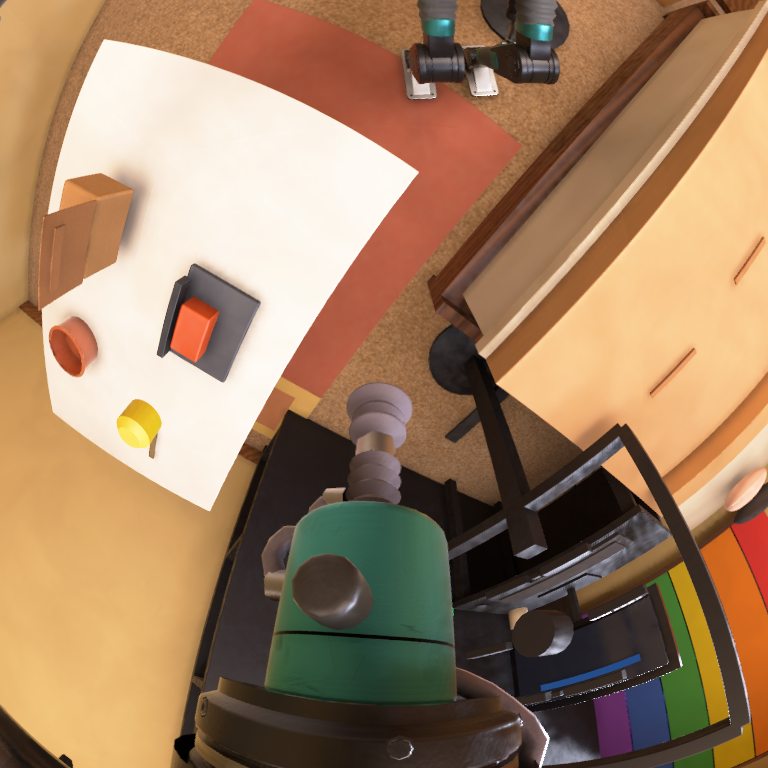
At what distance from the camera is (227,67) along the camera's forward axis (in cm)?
66.1

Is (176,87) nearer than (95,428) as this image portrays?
Yes

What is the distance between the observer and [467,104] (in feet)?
2.511

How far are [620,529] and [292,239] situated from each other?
3.975 ft

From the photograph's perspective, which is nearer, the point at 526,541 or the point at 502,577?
the point at 526,541

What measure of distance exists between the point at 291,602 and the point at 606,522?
5.718 ft

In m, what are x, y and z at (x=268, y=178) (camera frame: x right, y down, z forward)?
(-0.155, -0.276, 0.366)

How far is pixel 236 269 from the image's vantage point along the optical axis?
1.452 feet

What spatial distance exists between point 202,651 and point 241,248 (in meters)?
1.286

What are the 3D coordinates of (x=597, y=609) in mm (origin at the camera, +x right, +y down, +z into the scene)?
(389, 411, 412)

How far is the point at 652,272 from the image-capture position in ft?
1.453

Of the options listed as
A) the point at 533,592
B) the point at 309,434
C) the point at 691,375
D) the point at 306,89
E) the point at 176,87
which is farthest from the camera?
the point at 309,434

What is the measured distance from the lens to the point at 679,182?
33.5 centimetres

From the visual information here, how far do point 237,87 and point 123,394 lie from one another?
662mm

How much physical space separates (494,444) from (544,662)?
1.098 m

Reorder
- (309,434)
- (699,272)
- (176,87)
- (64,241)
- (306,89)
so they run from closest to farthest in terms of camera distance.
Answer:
(64,241) → (176,87) → (699,272) → (306,89) → (309,434)

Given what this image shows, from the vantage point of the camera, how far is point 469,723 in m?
0.028

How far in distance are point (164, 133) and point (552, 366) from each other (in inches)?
30.33

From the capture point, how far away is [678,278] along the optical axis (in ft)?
1.442

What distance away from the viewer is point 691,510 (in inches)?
39.91

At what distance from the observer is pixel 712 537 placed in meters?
1.177

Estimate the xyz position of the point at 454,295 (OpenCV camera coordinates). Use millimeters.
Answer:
(211, -265, 951)
